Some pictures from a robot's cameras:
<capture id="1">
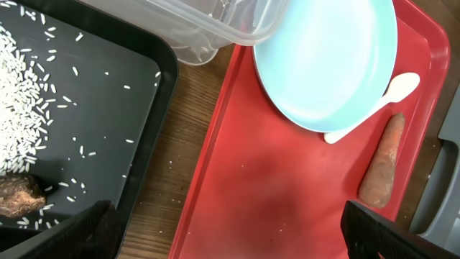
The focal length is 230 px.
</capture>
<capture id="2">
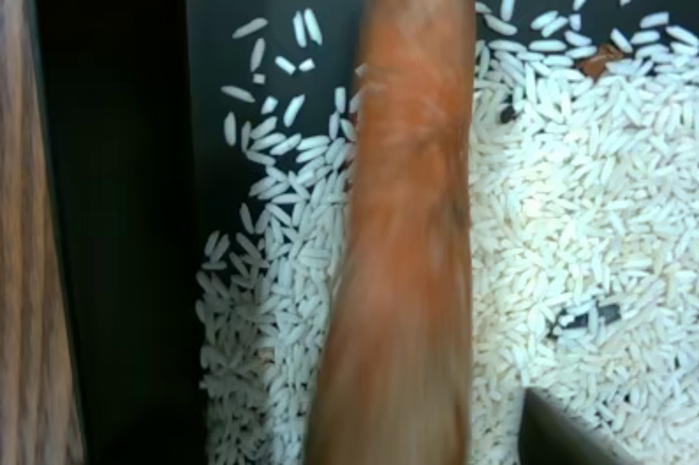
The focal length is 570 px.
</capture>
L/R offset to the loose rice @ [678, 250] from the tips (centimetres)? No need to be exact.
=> right: 8 centimeters
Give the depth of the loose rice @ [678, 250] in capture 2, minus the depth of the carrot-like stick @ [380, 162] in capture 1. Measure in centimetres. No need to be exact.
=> -16 centimeters
